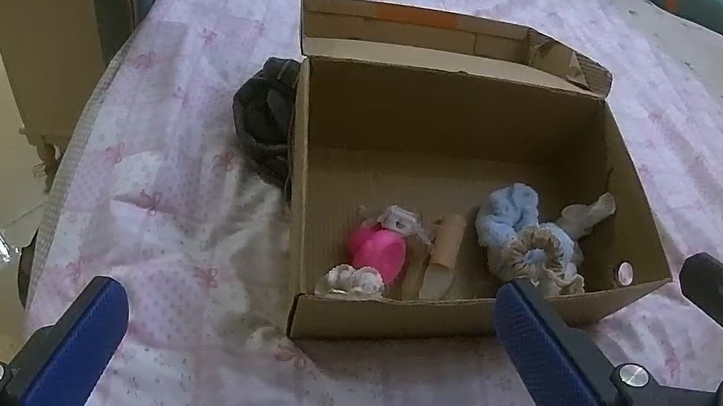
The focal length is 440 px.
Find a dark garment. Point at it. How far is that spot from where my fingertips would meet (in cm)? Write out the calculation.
Where the fingertips would meet: pixel (310, 264), depth ≈ 13.1 cm
Dark garment: pixel (266, 98), depth ≈ 41.9 cm
Ahead = object depth - fingertip depth = 41.9 - 13.1 = 28.8 cm
Right of the fingertips ≈ -4.3 cm
Down from the fingertips ≈ -8.4 cm
Straight-line distance = √(ahead² + right² + down²) = √(28.8² + (-4.3)² + (-8.4)²) = 30.3 cm
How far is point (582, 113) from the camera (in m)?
0.355
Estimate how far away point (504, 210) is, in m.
0.341
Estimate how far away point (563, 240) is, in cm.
30.7
